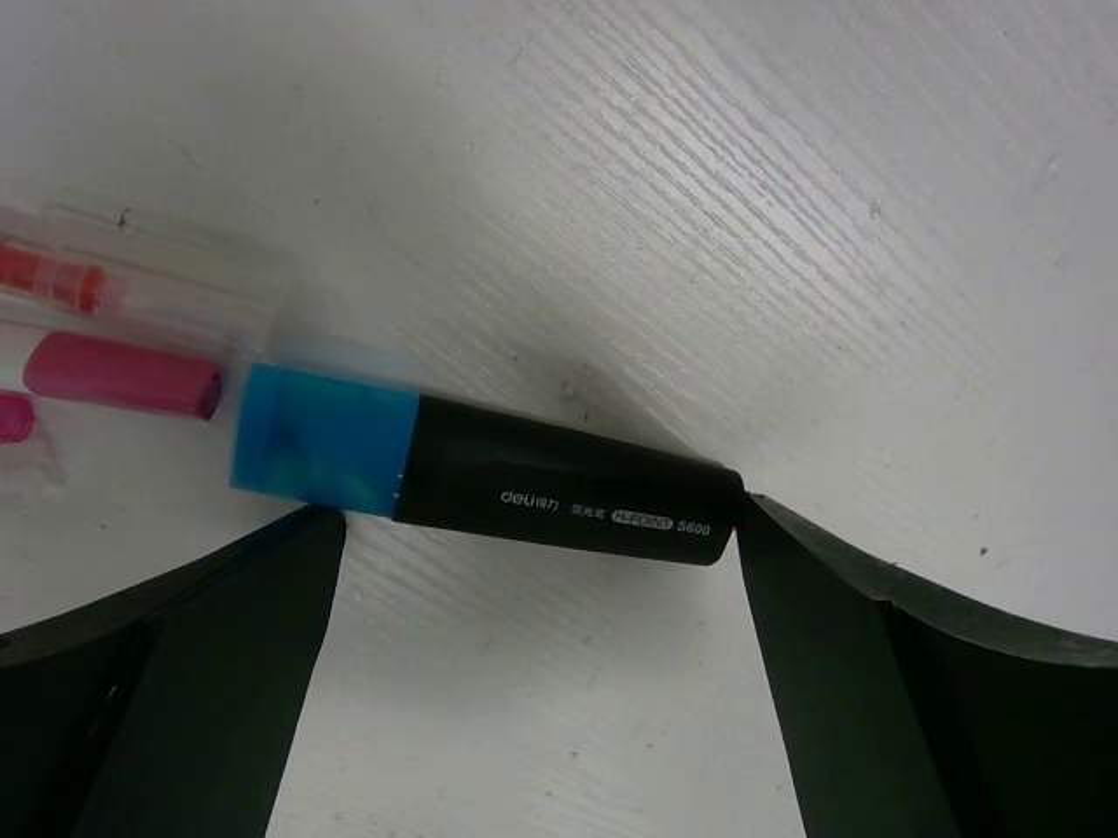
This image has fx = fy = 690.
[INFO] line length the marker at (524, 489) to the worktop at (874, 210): 9.3 cm
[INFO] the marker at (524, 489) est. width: 2.5 cm
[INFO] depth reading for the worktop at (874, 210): 14.3 cm
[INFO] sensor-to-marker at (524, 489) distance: 13.9 cm
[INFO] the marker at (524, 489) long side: 10.3 cm
